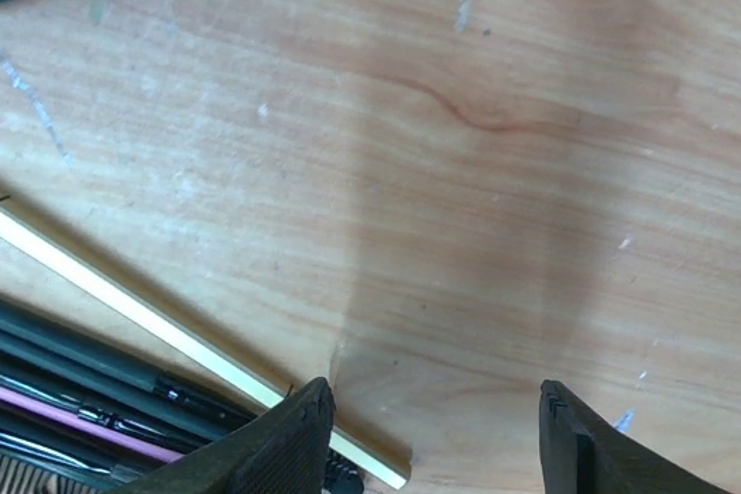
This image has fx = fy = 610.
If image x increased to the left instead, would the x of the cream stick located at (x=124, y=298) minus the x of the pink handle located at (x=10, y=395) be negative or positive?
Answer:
negative
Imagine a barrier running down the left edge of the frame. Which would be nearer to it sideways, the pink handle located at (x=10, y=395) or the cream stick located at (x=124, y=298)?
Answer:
the pink handle
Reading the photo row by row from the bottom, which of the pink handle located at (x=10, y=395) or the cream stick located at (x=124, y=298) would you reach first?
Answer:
the pink handle
